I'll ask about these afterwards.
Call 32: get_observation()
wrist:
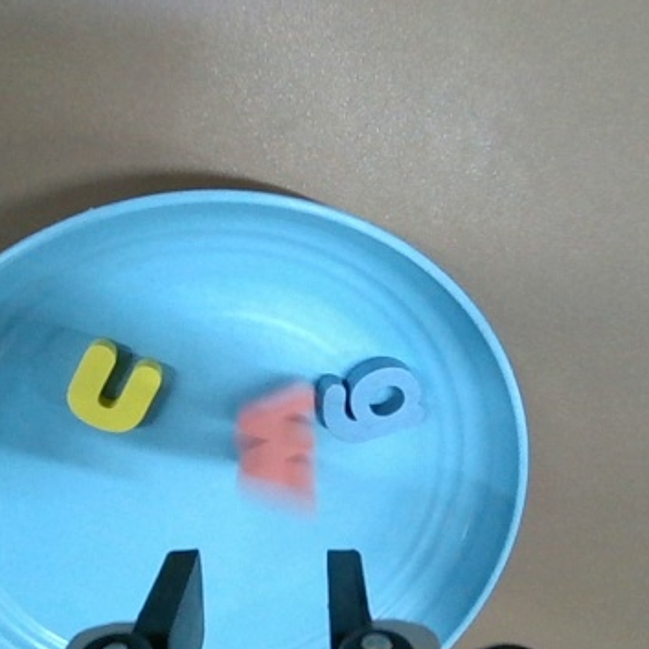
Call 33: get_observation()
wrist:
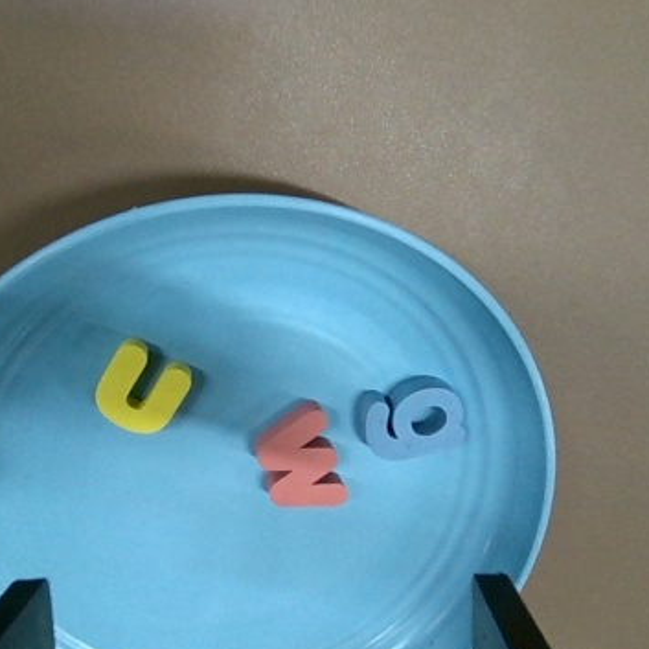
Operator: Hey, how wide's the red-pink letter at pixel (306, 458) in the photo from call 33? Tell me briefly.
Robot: Close to 2.3 centimetres.
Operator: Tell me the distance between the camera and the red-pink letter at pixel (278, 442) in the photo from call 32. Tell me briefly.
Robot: 22.9 centimetres.
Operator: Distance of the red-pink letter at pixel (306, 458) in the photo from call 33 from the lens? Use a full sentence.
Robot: The camera is 22.5 centimetres from the red-pink letter at pixel (306, 458) in the photo from call 33.
